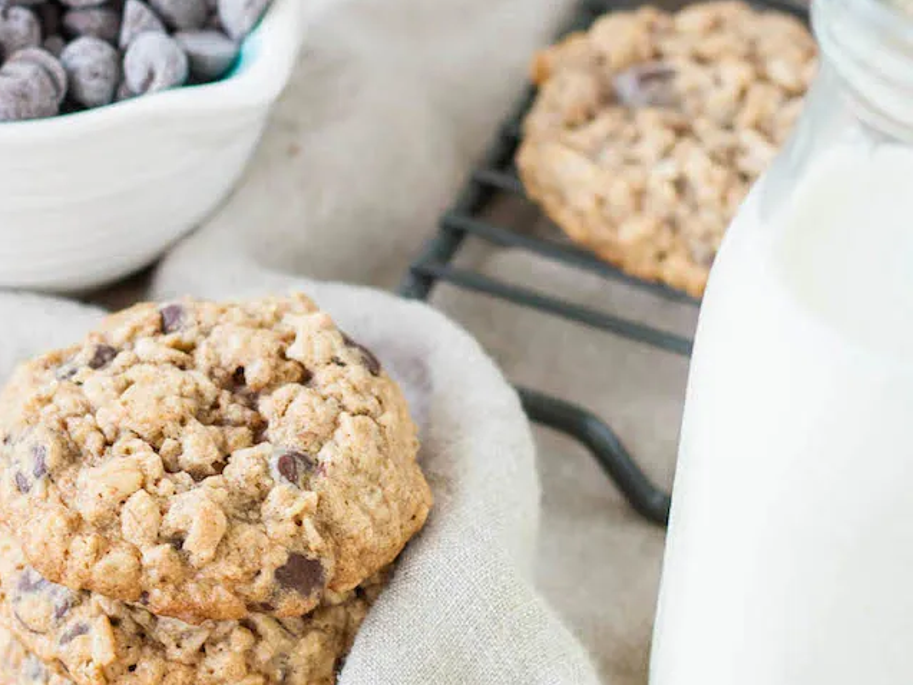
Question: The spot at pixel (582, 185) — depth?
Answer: approx. 584 millimetres

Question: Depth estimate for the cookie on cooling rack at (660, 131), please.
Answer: approx. 588 millimetres

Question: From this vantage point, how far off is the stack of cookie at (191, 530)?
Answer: approx. 487 millimetres

